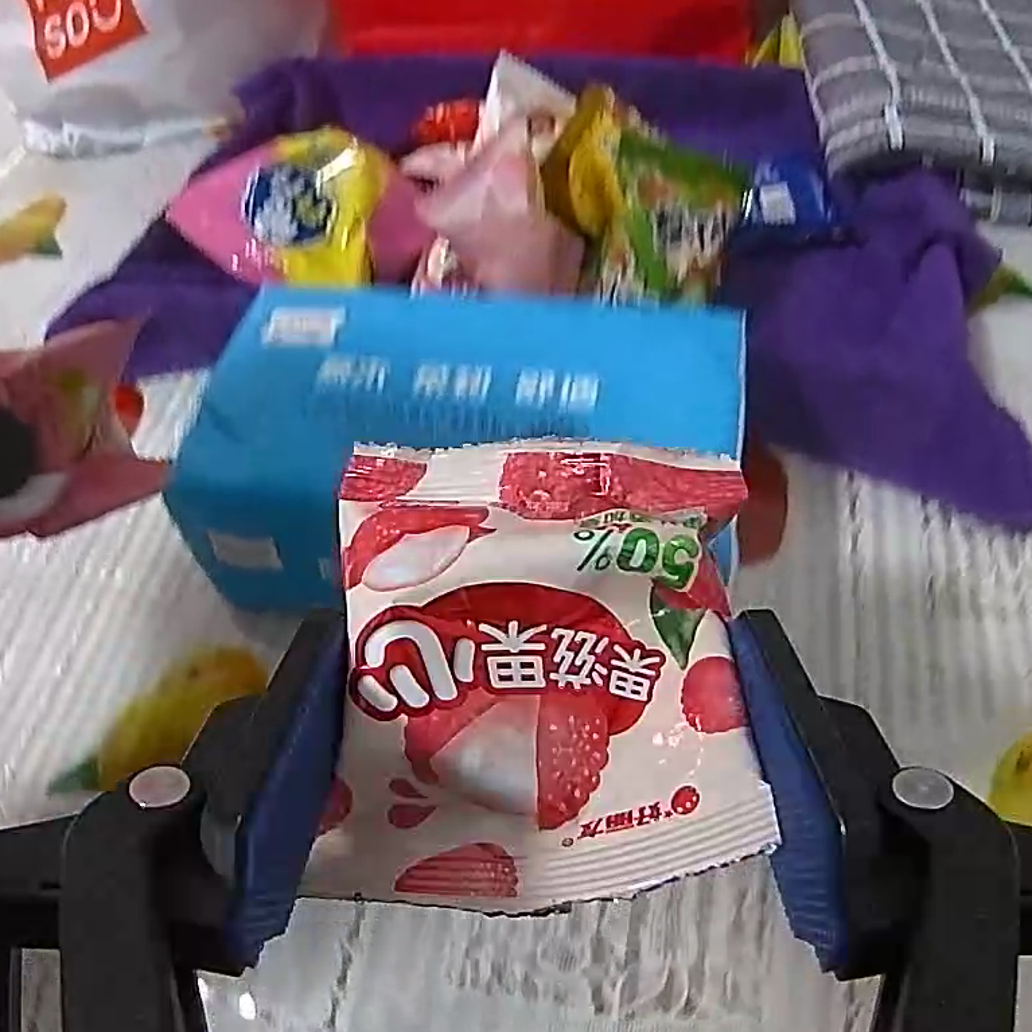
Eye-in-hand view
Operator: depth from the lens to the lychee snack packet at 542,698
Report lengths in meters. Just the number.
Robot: 0.104
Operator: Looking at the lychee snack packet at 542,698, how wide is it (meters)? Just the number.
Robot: 0.052
